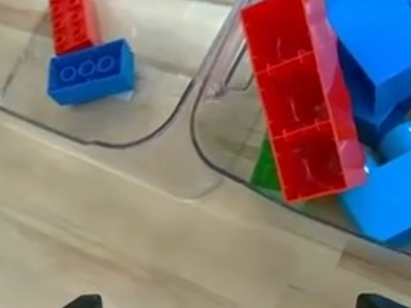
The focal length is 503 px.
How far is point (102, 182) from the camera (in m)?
0.38
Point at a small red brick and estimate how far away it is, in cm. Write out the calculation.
Pixel: (71, 16)
Opposite edges: (50, 20), (94, 13)
Apparent size = sqrt((94 - 50)^2 + (20 - 13)^2) = 45 px
Physical size: about 3.6 cm
Depth = focal length * physical size / apparent size = 503 * 3.6 / 45 = 40.2 cm
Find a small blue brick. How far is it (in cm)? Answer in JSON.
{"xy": [89, 71], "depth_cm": 37.5}
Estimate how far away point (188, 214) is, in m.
0.34
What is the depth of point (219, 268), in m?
0.33
